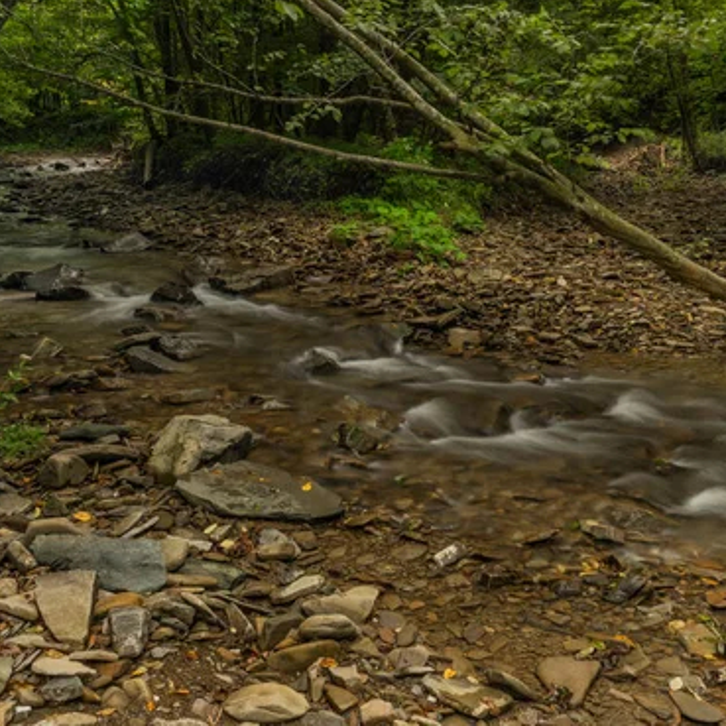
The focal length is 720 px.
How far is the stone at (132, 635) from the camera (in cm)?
311.5
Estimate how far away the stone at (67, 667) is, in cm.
285.4
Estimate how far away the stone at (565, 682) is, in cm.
321.1
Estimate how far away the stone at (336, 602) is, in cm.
361.5
